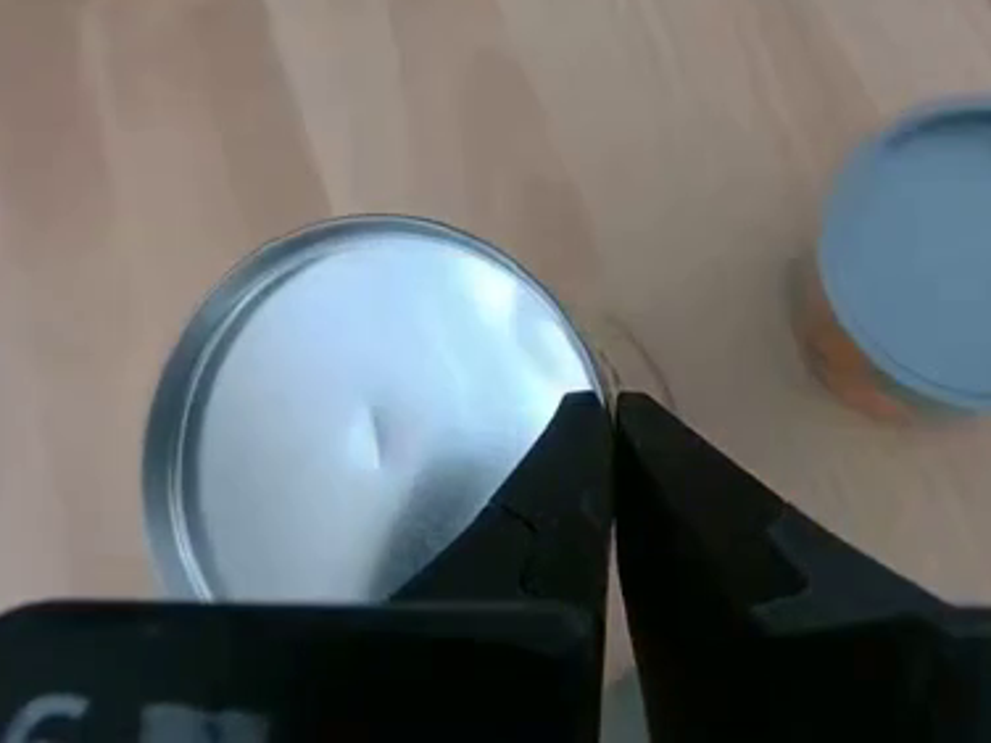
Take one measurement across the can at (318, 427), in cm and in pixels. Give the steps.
Real span ≈ 6.9 cm
Endpoints: (162, 578), (500, 253)
Apparent span = √((500 - 162)² + (578 - 253)²) = 469 px
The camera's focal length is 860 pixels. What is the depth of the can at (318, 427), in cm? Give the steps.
Distance from the camera = focal length × real span / apparent span = 860 × 6.9 / 469 = 12.7 cm
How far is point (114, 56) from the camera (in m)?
0.342
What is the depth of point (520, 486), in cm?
7.8
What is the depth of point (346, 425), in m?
0.124
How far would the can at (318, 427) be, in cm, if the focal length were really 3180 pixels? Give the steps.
Distance from the camera = focal length × real span / apparent span = 3180 × 6.9 / 469 = 46.8 cm
